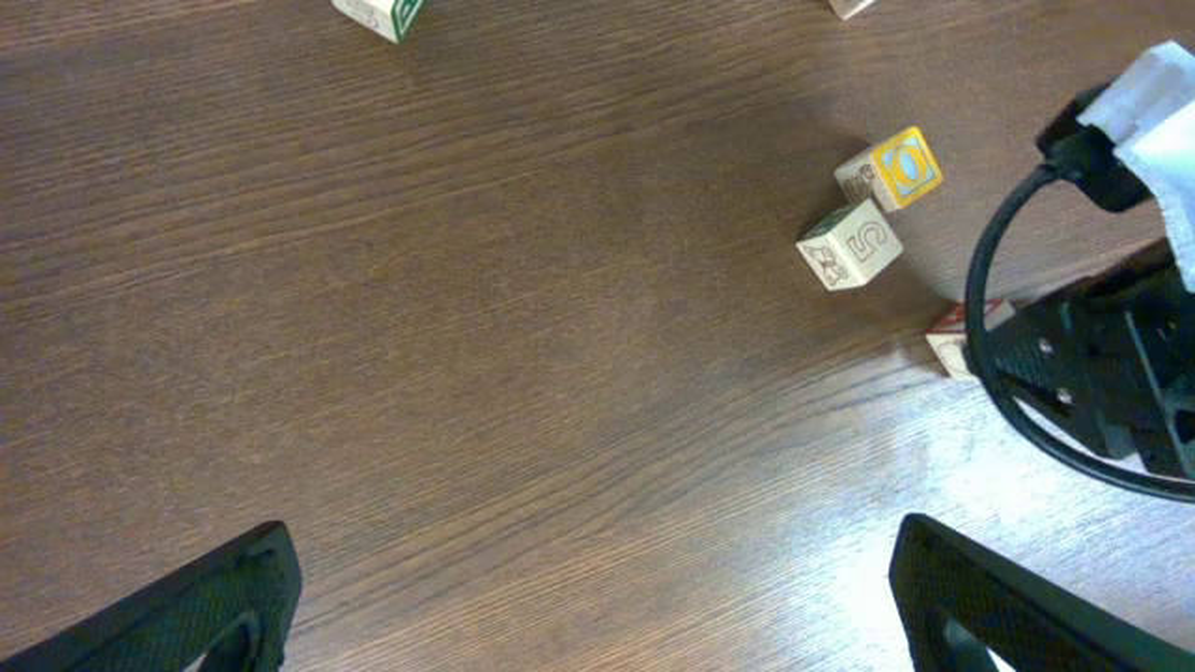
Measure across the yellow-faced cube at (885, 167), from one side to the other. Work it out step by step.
True size ≈ 3.2 cm
Edge pixels: (873, 145), (906, 204)
Size in the image = sqrt((906 - 873)^2 + (204 - 145)^2) = 68 px
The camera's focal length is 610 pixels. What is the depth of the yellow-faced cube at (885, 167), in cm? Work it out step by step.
Depth = focal length * true size / size in the image = 610 * 3.2 / 68 = 28.7 cm
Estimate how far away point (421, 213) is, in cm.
27.4
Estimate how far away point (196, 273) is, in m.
0.256
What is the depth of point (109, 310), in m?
0.250
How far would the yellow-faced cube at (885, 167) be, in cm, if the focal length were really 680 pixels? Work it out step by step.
Depth = focal length * true size / size in the image = 680 * 3.2 / 68 = 32.0 cm
